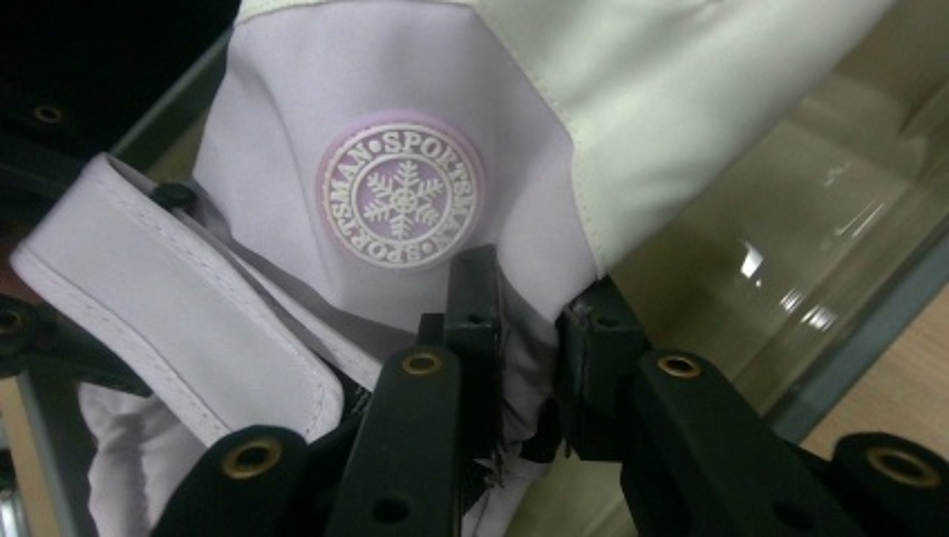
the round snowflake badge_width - 30 mm
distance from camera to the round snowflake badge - 92 mm
